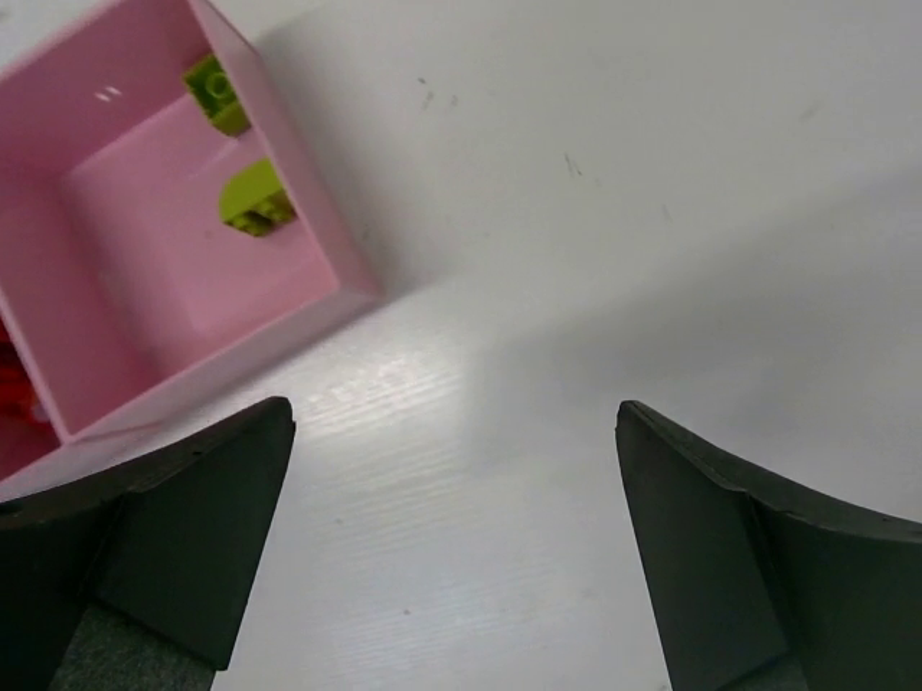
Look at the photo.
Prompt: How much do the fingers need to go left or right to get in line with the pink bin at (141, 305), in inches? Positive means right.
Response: -7.4

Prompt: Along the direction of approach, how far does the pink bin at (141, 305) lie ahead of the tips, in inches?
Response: 5.6

